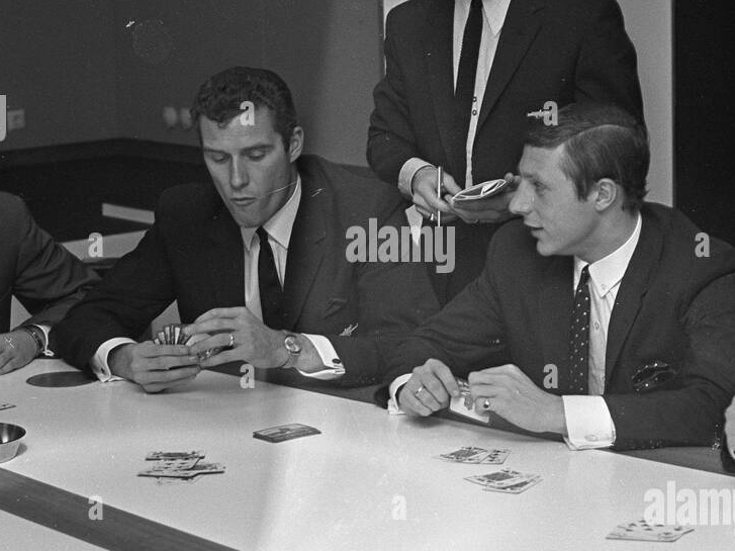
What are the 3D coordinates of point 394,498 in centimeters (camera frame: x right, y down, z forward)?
(4, 37, 261)

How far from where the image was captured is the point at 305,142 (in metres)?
5.80

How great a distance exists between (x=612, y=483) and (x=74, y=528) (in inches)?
34.5

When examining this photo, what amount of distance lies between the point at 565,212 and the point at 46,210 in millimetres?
2896

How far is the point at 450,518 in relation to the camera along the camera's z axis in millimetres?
2509

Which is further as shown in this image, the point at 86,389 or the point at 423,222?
the point at 423,222

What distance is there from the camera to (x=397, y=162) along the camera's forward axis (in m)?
4.20

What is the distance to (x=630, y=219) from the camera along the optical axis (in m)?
3.27

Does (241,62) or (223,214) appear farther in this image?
(241,62)

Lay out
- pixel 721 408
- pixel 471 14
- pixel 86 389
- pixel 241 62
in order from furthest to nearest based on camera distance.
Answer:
pixel 241 62 → pixel 471 14 → pixel 86 389 → pixel 721 408

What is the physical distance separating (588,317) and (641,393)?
13.6 inches

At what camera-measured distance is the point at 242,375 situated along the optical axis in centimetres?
346

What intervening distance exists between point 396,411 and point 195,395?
485 millimetres

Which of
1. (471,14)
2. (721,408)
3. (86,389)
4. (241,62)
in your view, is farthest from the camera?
(241,62)

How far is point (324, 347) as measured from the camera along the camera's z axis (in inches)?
137

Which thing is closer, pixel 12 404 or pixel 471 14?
pixel 12 404

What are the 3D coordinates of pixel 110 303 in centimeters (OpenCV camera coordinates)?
(-62, 7, 384)

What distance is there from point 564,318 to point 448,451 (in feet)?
1.75

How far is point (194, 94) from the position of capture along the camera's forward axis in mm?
5878

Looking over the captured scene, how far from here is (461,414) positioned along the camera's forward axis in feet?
10.1

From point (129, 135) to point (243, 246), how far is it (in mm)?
2059

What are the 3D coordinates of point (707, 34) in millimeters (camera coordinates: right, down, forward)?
(982, -695, 4602)

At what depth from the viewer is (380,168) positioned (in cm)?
422
